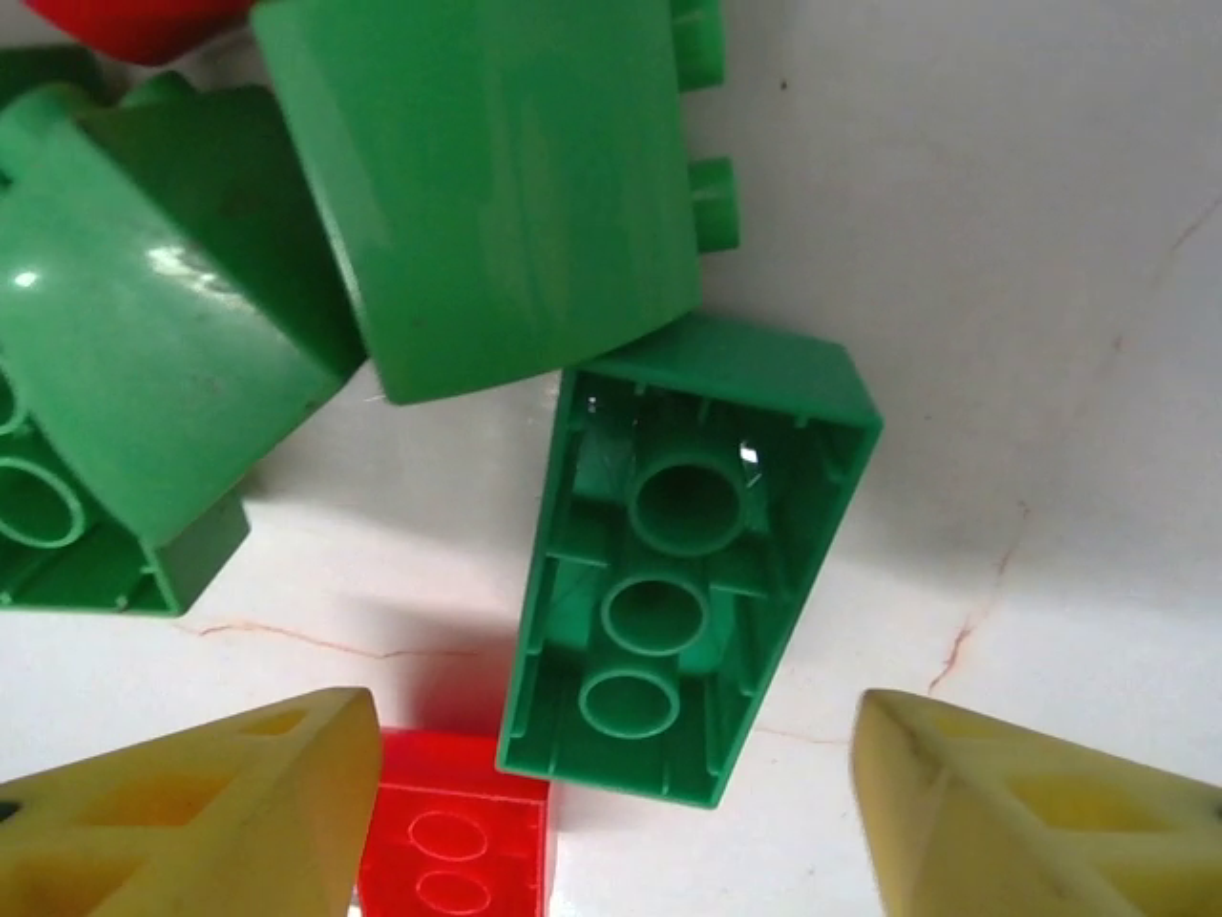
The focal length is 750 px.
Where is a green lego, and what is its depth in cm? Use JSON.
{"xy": [715, 440], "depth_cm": 8.1}
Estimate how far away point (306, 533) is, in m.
0.12
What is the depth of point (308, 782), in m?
0.07
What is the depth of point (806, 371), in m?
0.08
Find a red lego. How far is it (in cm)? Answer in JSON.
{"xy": [455, 845], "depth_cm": 11.7}
